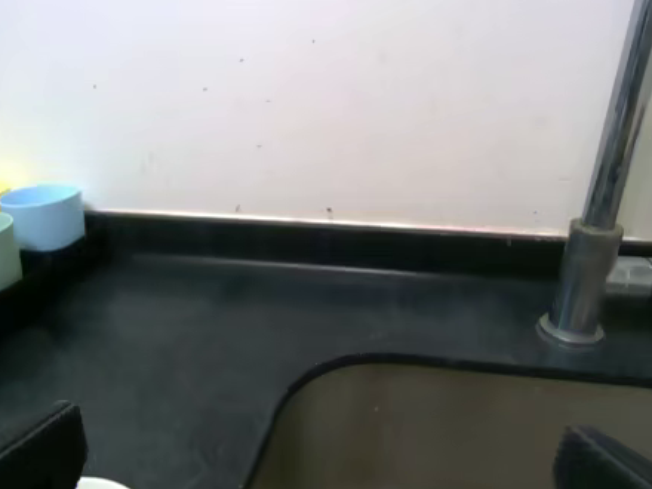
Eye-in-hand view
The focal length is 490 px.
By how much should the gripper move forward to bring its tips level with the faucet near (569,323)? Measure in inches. It's 9.4 in.
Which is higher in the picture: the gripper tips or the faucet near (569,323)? In the picture, the faucet near (569,323) appears higher than the gripper tips.
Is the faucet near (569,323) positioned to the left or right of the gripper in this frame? For the faucet near (569,323), it's right.
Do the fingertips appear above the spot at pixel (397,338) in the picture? No.
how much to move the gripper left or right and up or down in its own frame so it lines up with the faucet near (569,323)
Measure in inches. Move the gripper 7.4 in right and 5.6 in down.
